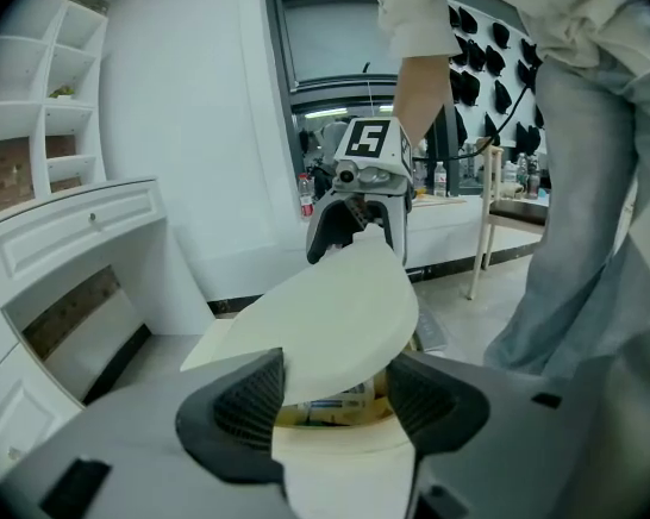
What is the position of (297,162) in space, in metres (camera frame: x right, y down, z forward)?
(-0.152, -0.516, 0.888)

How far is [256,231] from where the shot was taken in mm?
768

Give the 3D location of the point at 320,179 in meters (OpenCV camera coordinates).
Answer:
(-0.019, -0.331, 0.704)

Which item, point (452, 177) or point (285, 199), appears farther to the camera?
point (452, 177)

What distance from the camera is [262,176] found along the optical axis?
675 mm

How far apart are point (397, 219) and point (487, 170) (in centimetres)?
66.4

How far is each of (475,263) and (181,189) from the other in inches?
52.73

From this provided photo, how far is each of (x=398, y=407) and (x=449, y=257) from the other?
96.7 centimetres

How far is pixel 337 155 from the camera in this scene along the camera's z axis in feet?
0.73

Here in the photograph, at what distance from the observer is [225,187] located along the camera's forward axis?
685mm

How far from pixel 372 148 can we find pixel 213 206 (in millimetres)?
765

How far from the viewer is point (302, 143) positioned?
92.2 cm

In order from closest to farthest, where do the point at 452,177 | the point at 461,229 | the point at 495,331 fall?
the point at 495,331
the point at 461,229
the point at 452,177

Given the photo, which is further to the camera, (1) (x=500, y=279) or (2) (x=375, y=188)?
(1) (x=500, y=279)

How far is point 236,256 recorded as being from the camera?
81.4cm

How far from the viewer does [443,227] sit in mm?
758

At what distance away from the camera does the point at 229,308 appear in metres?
0.93
